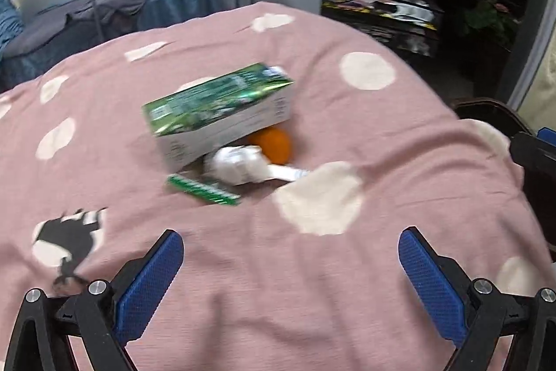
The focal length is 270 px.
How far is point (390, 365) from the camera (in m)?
0.09
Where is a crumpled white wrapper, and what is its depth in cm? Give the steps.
Location: (238, 163)
Opposite edges: (254, 145), (256, 183)
Apparent size = √((256 - 254)² + (183 - 145)²) = 38 px
Real size ≈ 3.0 cm
Depth = focal length × real size / apparent size = 270 × 3.0 / 38 = 21.3 cm
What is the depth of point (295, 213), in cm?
19.2
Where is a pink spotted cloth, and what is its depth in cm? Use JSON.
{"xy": [247, 299], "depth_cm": 12.8}
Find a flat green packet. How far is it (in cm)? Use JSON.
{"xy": [203, 190], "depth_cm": 19.9}
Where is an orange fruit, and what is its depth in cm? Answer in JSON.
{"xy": [273, 144], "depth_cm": 25.1}
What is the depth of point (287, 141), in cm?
25.6
